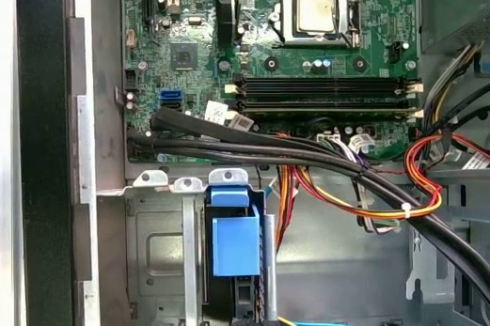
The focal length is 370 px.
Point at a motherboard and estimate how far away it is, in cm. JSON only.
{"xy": [289, 42], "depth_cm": 30.4}
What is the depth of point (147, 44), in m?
0.301
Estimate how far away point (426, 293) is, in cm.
27.3
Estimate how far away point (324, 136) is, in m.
0.288
